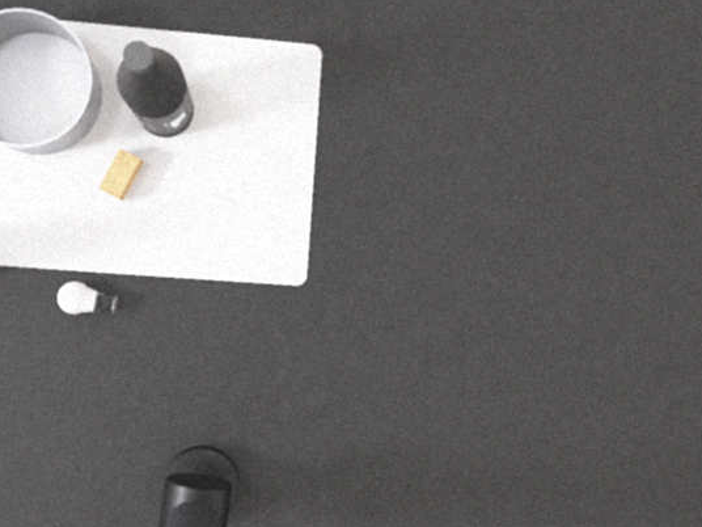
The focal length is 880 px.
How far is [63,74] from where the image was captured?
116.7cm

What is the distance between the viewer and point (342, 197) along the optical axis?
1.21 m

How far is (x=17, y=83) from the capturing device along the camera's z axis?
116.0 centimetres

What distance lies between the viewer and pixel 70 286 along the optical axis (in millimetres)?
1136

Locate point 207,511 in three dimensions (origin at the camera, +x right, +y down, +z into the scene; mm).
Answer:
(-155, 269, 949)

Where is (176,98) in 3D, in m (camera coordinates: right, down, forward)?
(-0.199, -0.187, 1.001)

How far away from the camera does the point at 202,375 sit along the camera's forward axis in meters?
1.19

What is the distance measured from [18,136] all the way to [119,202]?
0.510 ft

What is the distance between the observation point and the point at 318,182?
1.21 metres

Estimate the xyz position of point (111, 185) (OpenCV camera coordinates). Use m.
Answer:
(-0.311, -0.101, 1.141)

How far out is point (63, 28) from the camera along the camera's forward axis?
109.0cm

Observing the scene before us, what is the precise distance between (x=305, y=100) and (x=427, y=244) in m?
0.26

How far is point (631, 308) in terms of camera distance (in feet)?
4.13

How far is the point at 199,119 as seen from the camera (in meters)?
1.19
